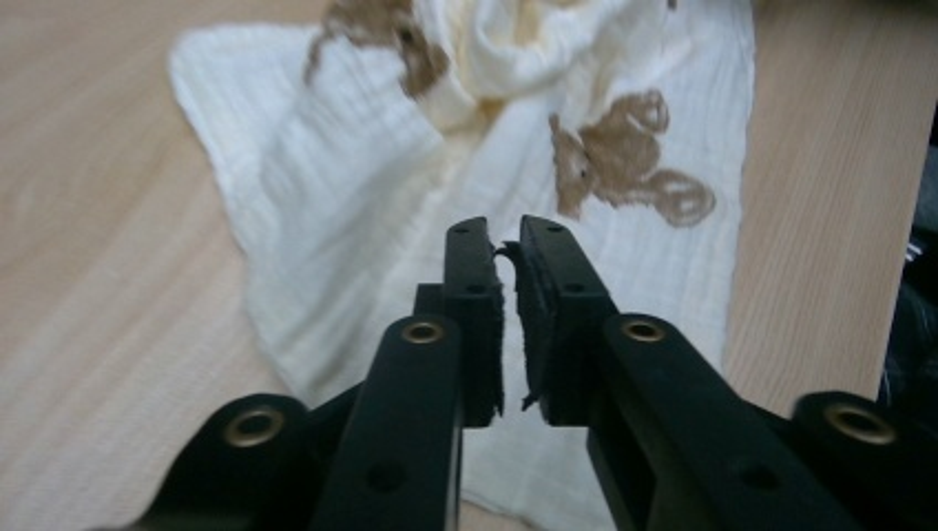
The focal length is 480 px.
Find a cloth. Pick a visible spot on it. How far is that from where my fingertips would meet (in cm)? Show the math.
Where the fingertips would meet: at (512, 274), depth: about 11.2 cm
Cloth: at (394, 120), depth: about 19.5 cm
Forward = object depth - fingertip depth = 19.5 - 11.2 = 8.3 cm
Right of the fingertips: about -4.0 cm
Down from the fingertips: about -6.1 cm
Total distance = sqrt(forward^2 + right^2 + down^2) = sqrt(8.3^2 + (-4.0)^2 + (-6.1)^2) = 11.0 cm
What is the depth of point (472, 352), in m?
0.082
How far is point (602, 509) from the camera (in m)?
0.139
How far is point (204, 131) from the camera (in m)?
0.182
